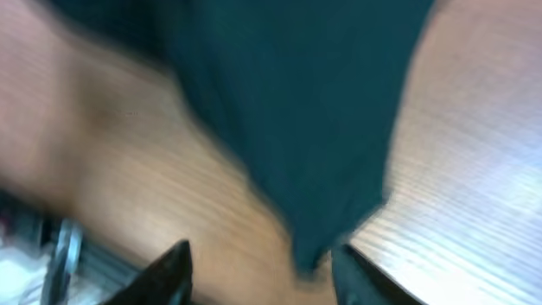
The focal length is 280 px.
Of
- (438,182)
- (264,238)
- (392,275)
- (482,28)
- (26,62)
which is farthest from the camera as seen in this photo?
(26,62)

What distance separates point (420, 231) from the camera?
9.01 inches

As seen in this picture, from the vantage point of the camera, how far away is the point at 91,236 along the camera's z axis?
0.357m

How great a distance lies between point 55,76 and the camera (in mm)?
306

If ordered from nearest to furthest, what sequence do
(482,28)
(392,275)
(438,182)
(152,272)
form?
1. (152,272)
2. (482,28)
3. (438,182)
4. (392,275)

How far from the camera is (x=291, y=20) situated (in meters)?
0.212

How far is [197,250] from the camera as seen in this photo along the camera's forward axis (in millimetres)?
308

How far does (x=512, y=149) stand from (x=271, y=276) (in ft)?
0.758

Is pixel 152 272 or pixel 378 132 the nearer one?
pixel 152 272

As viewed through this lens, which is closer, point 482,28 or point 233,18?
point 482,28

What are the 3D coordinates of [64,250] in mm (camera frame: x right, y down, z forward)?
(-255, 122, 341)

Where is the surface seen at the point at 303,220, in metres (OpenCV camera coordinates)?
(0.029, 0.061, 0.250)

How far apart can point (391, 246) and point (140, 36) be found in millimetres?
293

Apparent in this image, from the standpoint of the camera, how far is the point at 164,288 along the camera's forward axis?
66 millimetres

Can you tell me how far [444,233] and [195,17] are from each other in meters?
0.270

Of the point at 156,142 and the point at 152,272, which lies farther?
the point at 156,142

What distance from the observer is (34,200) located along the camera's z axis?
34.9 cm

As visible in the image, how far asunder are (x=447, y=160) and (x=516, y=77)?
0.068m

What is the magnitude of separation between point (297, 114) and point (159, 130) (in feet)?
0.461

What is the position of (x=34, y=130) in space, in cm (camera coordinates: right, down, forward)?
(-29.3, -2.7, 34.0)

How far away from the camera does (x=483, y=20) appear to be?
0.181 meters

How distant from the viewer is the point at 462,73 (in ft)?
0.631

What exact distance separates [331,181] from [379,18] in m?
0.126
